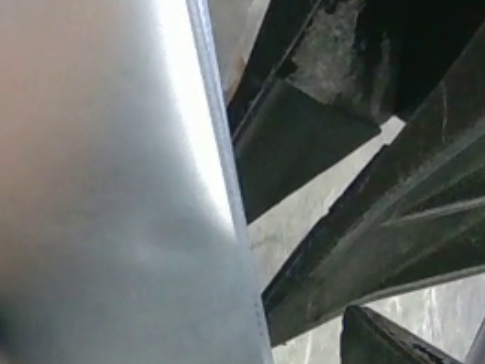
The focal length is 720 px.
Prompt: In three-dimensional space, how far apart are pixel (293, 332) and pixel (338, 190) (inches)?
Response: 6.2

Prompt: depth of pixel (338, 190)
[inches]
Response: 12.2

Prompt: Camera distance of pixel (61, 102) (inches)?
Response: 5.2

